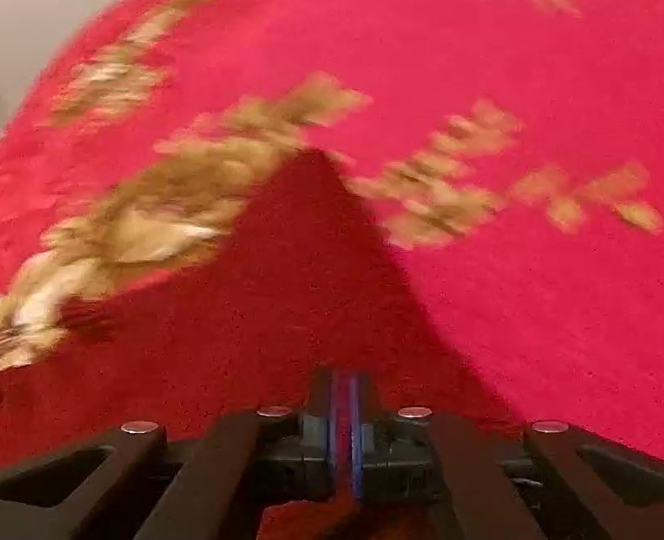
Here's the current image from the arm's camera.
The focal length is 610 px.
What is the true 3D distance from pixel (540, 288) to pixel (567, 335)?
Approx. 2.6 cm.
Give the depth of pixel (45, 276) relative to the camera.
Approx. 49.1 cm.
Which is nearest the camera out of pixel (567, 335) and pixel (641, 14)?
Pixel (567, 335).
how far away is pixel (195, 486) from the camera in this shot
Approx. 7.5 cm.
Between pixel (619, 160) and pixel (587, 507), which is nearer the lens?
Pixel (587, 507).
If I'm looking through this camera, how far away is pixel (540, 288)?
Approx. 23.2 cm.
